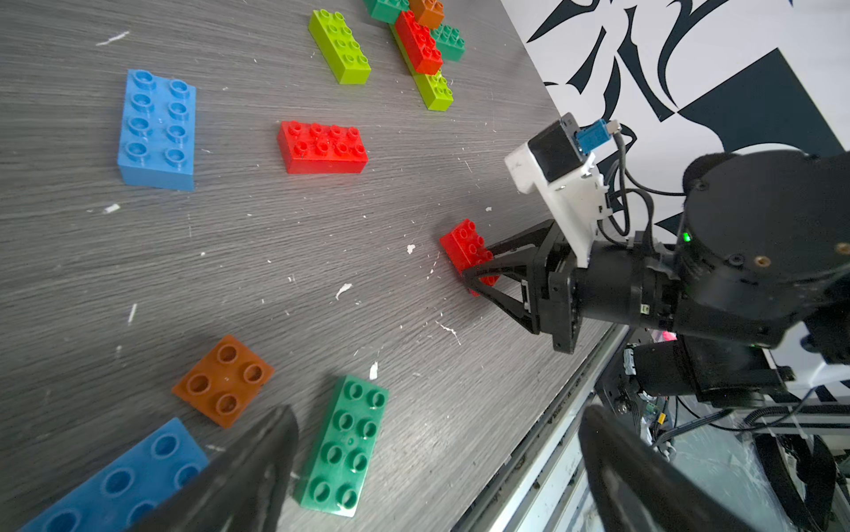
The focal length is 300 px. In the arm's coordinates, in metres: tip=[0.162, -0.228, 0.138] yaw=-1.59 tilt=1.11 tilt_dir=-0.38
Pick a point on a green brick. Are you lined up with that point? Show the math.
Green brick: at (343, 443)
Spot straight below the gripper: (327, 430)
Gap right in the picture ≈ 0.010 m
Gap up in the picture ≈ -0.006 m
Picture right, in the arm's axes = (cos(yaw), sin(yaw)) = (cos(-1.59), sin(-1.59)) = (-0.019, -1.000)
Picture up, in the arm's axes = (-sin(yaw), cos(yaw)) = (1.000, -0.019)
Move = gap right × picture right + gap up × picture up = 0.010 × (-0.019, -1.000) + (-0.006) × (1.000, -0.019) = (-0.006, -0.010) m
New position = tip + move = (0.162, -0.228) + (-0.006, -0.010) = (0.156, -0.238) m
Length of the move = √((-0.006)² + (-0.010)²) = 0.012 m
Lined up (within 0.02 m)? 0.012 < 0.02, so yes
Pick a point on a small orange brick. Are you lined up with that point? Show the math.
Small orange brick: at (224, 380)
Spot straight below the gripper: (327, 430)
Gap right in the picture ≈ -0.056 m
Gap up in the picture ≈ 0.020 m
Picture right, in the arm's axes = (cos(yaw), sin(yaw)) = (cos(-1.59), sin(-1.59)) = (-0.019, -1.000)
Picture up, in the arm's axes = (-sin(yaw), cos(yaw)) = (1.000, -0.019)
Move = gap right × picture right + gap up × picture up = -0.056 × (-0.019, -1.000) + 0.020 × (1.000, -0.019) = (0.021, 0.056) m
New position = tip + move = (0.162, -0.228) + (0.021, 0.056) = (0.183, -0.172) m
Length of the move = √(0.021² + 0.056²) = 0.060 m
Lined up (within 0.02 m)? 0.060 ≥ 0.02, so no
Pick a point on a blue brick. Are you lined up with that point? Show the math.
Blue brick: at (120, 479)
Spot straight below the gripper: (327, 430)
Gap right in the picture ≈ -0.081 m
Gap up in the picture ≈ -0.017 m
Picture right, in the arm's axes = (cos(yaw), sin(yaw)) = (cos(-1.59), sin(-1.59)) = (-0.019, -1.000)
Picture up, in the arm's axes = (-sin(yaw), cos(yaw)) = (1.000, -0.019)
Move = gap right × picture right + gap up × picture up = -0.081 × (-0.019, -1.000) + (-0.017) × (1.000, -0.019) = (-0.015, 0.081) m
New position = tip + move = (0.162, -0.228) + (-0.015, 0.081) = (0.147, -0.147) m
Length of the move = √((-0.015)² + 0.081²) = 0.082 m
Lined up (within 0.02 m)? 0.082 ≥ 0.02, so no
